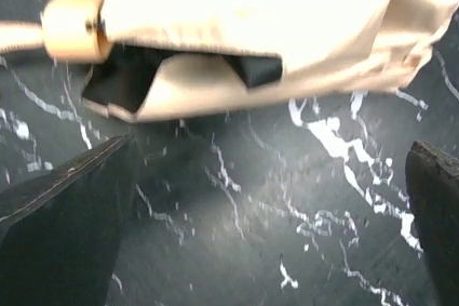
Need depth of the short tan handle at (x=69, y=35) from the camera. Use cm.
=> about 20.0 cm
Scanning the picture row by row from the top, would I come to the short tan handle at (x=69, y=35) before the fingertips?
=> yes
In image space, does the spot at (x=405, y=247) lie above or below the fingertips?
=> below
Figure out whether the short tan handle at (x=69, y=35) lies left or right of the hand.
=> left
